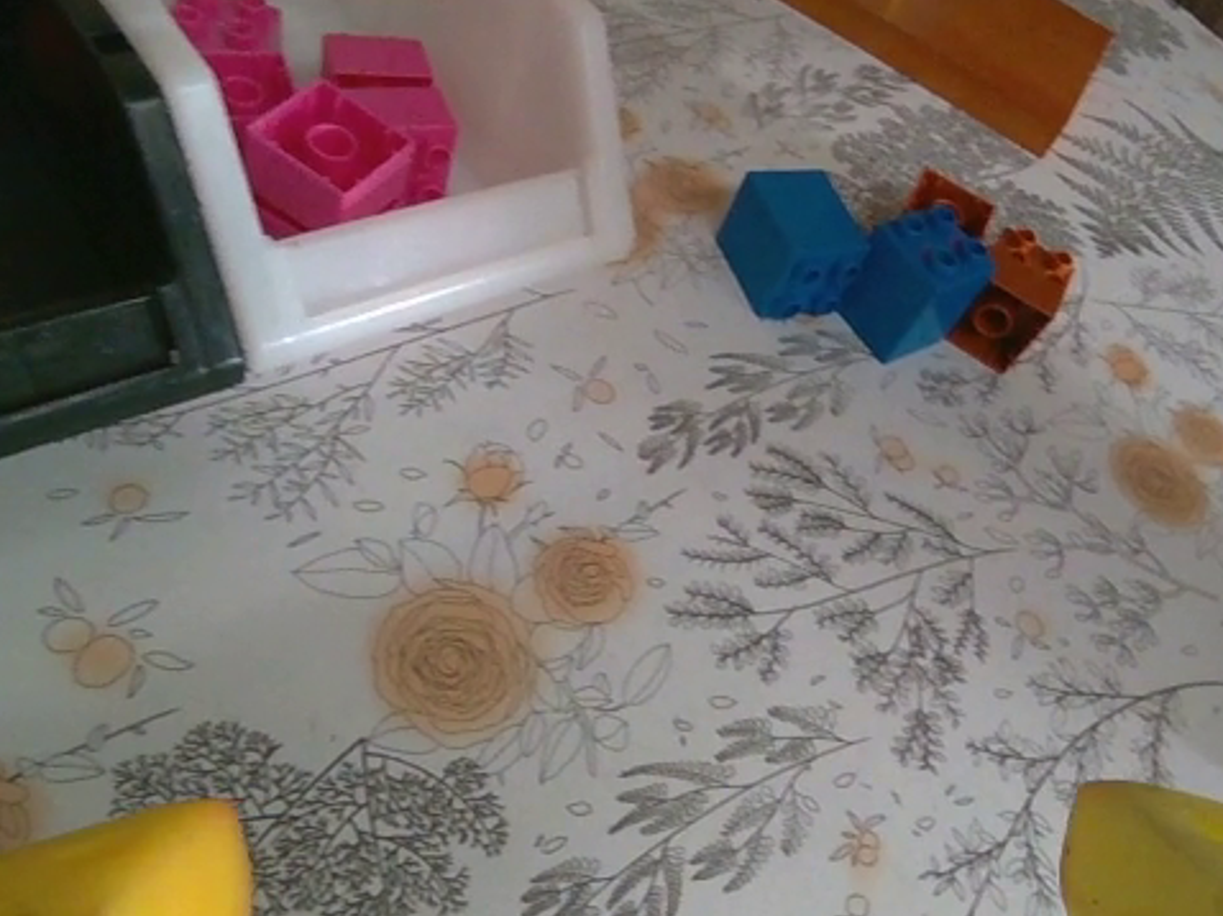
**Question:** Which half of a non-mirrored copy of this photo contains the pink lego at x=328, y=162, right or left?
Options: right | left
**Answer:** left

**Question:** If a robot misplaced the blue lego at x=794, y=246 onto the pink lego at x=328, y=162's location, which direction in the image fixes it, right or left?
Options: left | right
**Answer:** right

**Question:** Where would the black tray at x=44, y=205 land, bottom or top, once the image is given a quarter-turn clockwise?
Options: top | bottom
**Answer:** top

